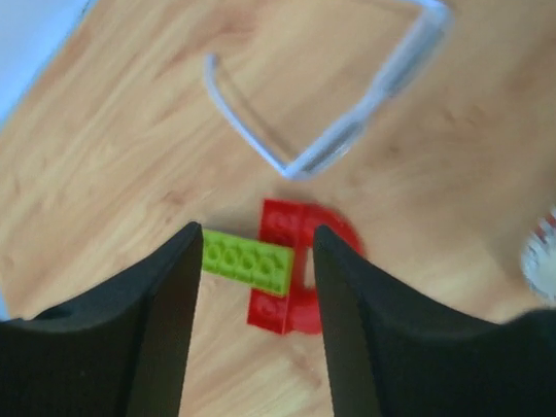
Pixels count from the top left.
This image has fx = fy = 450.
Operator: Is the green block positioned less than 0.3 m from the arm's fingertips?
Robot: Yep.
